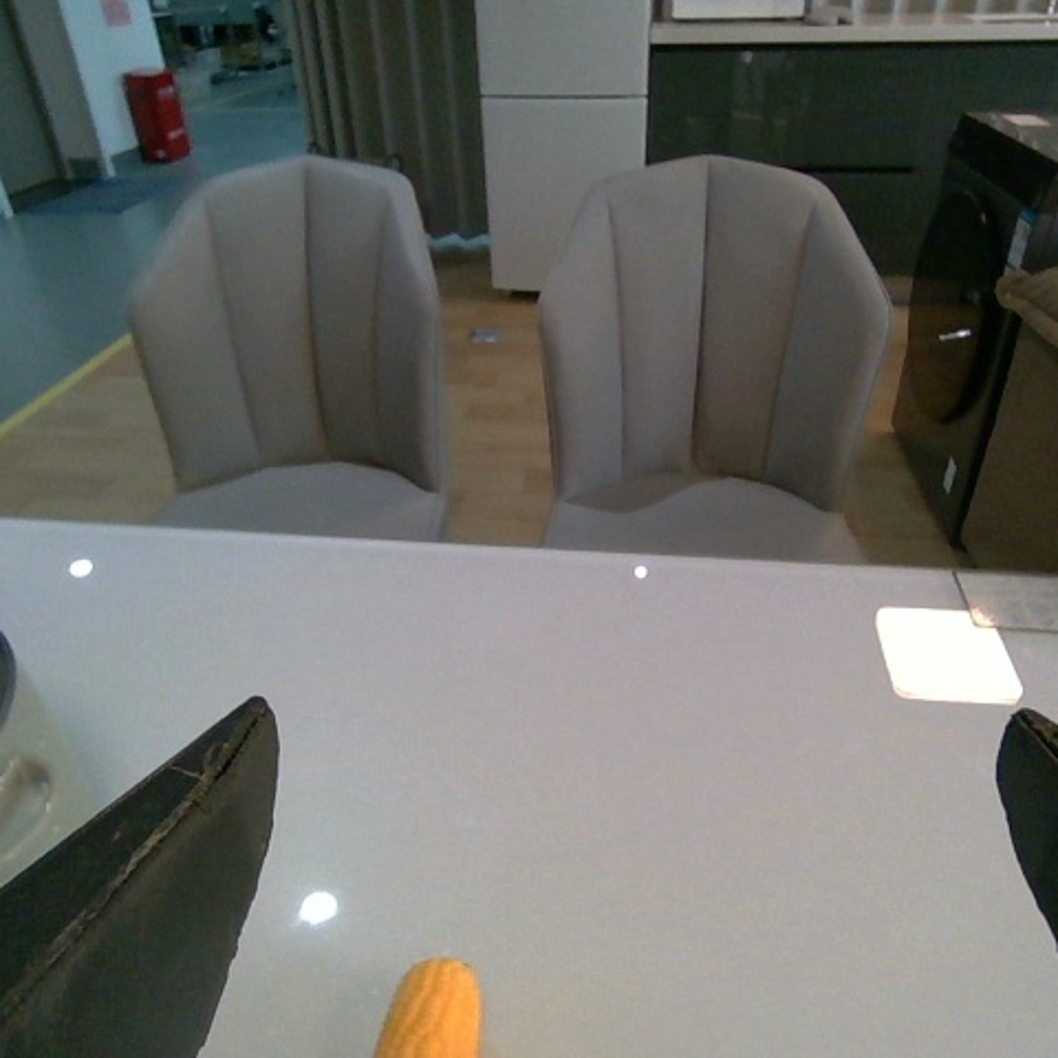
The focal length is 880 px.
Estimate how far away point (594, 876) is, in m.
0.498
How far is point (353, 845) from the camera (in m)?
0.515
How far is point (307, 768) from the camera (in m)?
0.567
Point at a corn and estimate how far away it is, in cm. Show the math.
Location: (433, 1010)
Opposite edges: (391, 1008), (481, 1008)
Span in pixels = 481 - 391 = 90 px
True span ≈ 3.9 cm
Depth = focal length * true span / span in pixels = 880 * 3.9 / 90 = 38.1 cm
